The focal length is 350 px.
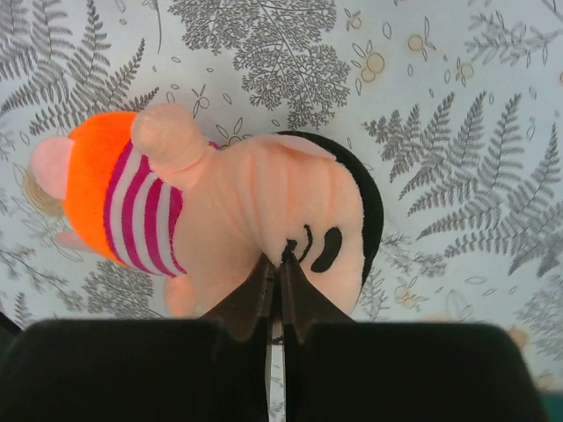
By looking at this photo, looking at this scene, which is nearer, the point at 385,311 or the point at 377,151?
the point at 377,151

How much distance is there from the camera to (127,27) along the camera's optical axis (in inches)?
8.03

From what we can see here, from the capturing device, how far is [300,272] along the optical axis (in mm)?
114

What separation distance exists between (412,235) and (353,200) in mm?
106

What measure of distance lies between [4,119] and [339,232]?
0.767 feet

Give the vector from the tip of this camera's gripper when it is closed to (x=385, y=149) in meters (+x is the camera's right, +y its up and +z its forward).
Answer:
(0.065, 0.060, 0.063)

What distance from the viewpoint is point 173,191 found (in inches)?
5.78

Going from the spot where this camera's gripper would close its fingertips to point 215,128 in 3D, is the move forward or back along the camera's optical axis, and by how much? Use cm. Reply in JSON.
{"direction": "forward", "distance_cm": 6.8}

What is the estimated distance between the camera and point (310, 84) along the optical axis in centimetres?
20.5

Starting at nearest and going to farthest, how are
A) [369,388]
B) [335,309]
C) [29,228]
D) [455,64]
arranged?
[369,388], [335,309], [455,64], [29,228]

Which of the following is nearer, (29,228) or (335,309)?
(335,309)

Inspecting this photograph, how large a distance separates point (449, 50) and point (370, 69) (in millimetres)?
44

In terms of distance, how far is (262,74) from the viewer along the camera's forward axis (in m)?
0.21

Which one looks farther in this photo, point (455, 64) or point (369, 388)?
point (455, 64)

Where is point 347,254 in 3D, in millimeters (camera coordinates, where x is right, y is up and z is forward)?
(28, -17, 147)

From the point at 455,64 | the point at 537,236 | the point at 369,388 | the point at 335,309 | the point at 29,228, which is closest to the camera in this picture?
the point at 369,388

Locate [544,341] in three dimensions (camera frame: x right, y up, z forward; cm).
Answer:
(18.5, -8.9, 24.1)

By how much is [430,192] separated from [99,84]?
0.718 feet

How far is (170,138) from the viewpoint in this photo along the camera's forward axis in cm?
13.5

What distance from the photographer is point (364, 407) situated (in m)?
0.03

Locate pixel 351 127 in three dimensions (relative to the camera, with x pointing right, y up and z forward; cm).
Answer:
(4.2, 5.3, 21.0)

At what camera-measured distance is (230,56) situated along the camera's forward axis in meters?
0.20

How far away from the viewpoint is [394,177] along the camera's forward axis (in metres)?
0.22

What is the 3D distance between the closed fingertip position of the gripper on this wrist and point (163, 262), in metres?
0.06

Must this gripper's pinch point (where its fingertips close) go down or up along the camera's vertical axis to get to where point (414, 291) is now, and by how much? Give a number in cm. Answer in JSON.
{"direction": "down", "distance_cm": 3.4}

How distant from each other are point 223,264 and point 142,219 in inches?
1.82

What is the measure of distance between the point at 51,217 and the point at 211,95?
14.6 cm
